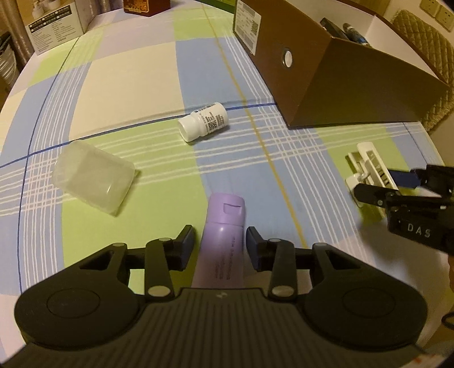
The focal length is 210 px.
The small white pill bottle near 204,122 needs to end up where the purple tube near 223,241 is; how far left/right, up/down and forward/back should it go by the camera's axes?

right by 2 centimeters, down by 10 centimeters, back by 6 centimeters

Is the small white pill bottle near 204,122 wider than what fits between fingers that open to 1 centimeter?

yes

